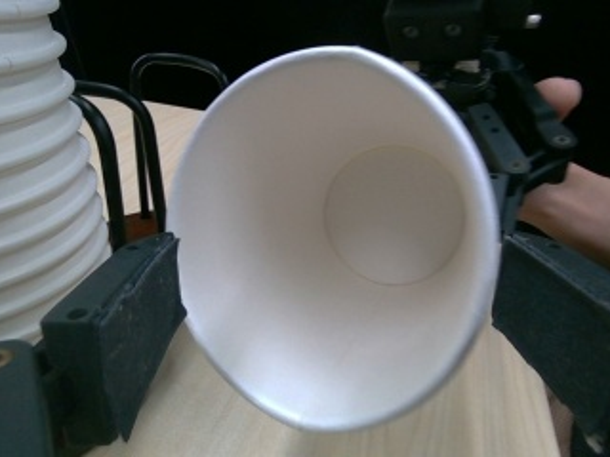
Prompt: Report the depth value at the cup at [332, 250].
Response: 15.4 centimetres.

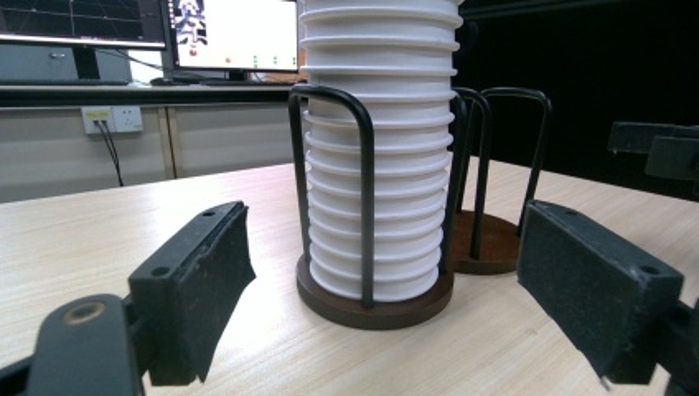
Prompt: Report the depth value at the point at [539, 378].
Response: 17.4 centimetres.

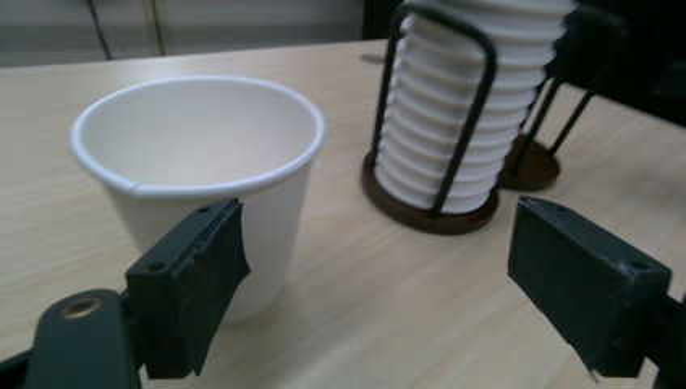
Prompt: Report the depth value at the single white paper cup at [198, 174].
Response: 17.2 centimetres.

